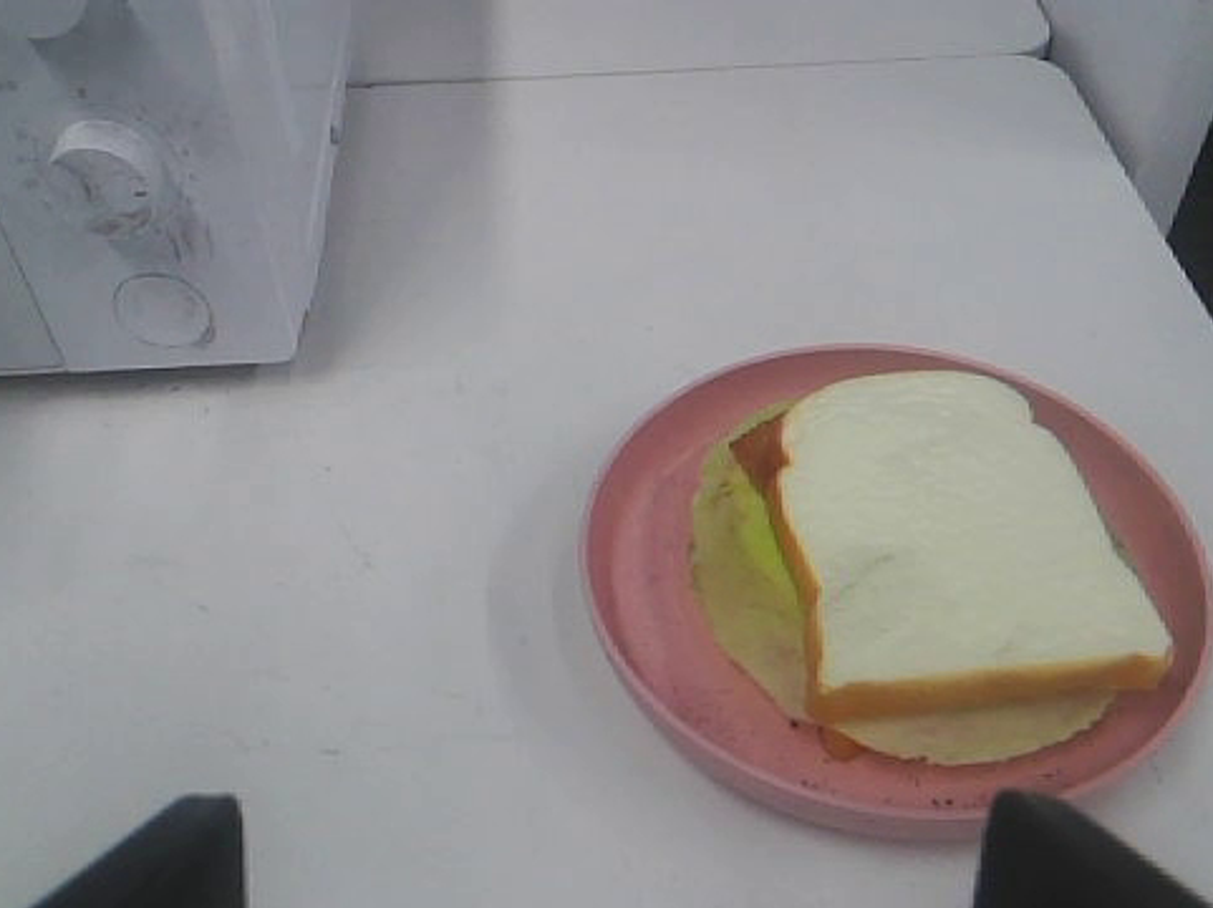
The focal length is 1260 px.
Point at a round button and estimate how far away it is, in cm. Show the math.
Position in the image: (162, 308)
Edges: (114, 311), (210, 311)
Apparent span = 210 - 114 = 96 px
True span ~ 3.6 cm
Distance from the camera = focal length * true span / apparent span = 1260 * 3.6 / 96 = 47.2 cm
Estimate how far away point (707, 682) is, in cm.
42.6
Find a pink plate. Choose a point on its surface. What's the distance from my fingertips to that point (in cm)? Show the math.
Where the fingertips would meet: at (615, 884), depth ~ 12.0 cm
Pink plate: at (722, 720), depth ~ 41.7 cm
Ahead = object depth - fingertip depth = 41.7 - 12.0 = 29.7 cm
Right of the fingertips ~ 3.6 cm
Down from the fingertips ~ 2.3 cm
Straight-line distance = sqrt(ahead**2 + right**2 + down**2) = sqrt(29.7**2 + 3.6**2 + 2.3**2) = 30.0 cm
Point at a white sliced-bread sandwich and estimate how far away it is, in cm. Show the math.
Position in the image: (962, 578)
Edges: (798, 592), (1093, 506)
Apparent span = sqrt((1093 - 798)**2 + (592 - 506)**2) = 307 px
True span ~ 10.4 cm
Distance from the camera = focal length * true span / apparent span = 1260 * 10.4 / 307 = 42.7 cm
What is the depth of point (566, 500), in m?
0.490
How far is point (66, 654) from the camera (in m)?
0.447
